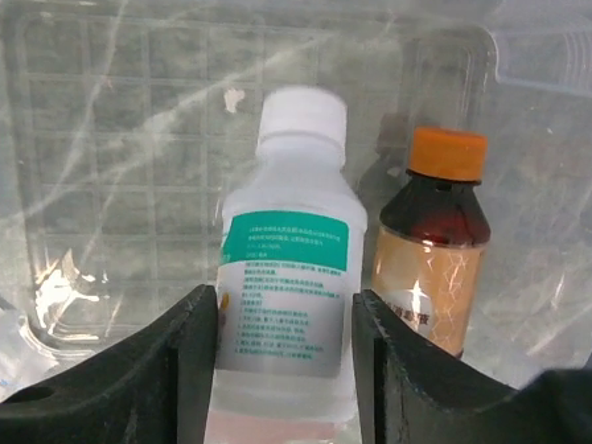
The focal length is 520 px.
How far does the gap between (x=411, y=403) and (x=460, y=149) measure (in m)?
0.140

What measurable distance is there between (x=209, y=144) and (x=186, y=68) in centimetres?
3.1

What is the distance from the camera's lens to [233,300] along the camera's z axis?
5.91 inches

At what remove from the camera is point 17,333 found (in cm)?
22.7

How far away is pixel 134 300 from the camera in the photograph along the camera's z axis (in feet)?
0.769

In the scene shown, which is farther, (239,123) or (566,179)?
(566,179)

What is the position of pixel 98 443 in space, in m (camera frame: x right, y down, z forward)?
(-0.026, 0.029, 0.067)

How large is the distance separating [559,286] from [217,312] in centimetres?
19.6

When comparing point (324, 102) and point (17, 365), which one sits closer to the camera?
point (324, 102)

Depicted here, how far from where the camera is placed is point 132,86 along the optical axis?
0.676 feet

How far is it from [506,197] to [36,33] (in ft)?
0.690

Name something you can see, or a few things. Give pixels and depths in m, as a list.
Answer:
- brown bottle (436,257): 0.198 m
- white bottle (287,250): 0.150 m

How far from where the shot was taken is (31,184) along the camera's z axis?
0.213 metres

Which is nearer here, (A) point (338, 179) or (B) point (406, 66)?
(A) point (338, 179)

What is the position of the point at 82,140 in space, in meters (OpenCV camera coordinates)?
(-0.085, -0.032, 0.210)

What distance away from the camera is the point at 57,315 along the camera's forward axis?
0.232m

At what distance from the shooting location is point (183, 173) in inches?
8.64

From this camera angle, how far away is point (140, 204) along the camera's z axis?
22.1 cm
